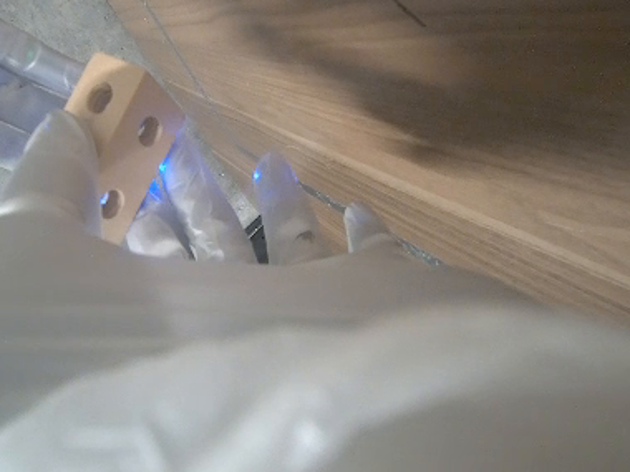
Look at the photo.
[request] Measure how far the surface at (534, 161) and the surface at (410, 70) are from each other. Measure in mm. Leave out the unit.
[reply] 62
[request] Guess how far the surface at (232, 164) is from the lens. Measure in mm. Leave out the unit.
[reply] 696
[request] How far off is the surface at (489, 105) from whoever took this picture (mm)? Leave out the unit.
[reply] 168
